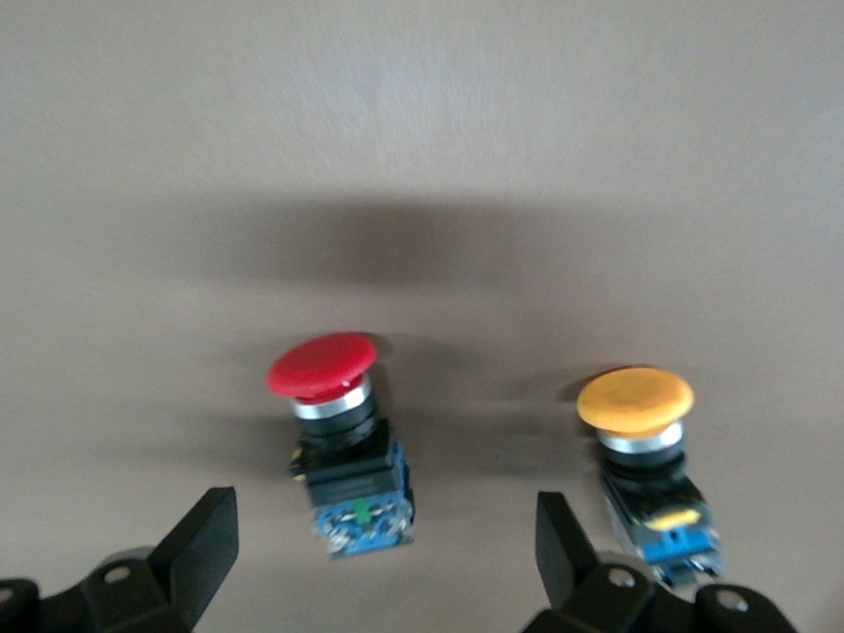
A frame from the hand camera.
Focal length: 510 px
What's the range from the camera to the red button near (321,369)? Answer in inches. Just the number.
7.0
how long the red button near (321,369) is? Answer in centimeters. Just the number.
3.9
